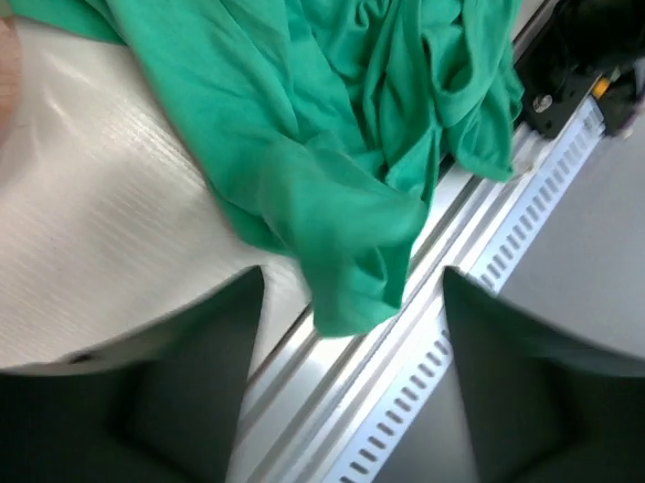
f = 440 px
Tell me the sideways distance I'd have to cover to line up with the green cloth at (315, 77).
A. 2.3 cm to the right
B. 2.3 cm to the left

B

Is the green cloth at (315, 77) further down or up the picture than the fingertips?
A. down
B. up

B

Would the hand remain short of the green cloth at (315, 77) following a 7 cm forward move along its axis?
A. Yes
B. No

A

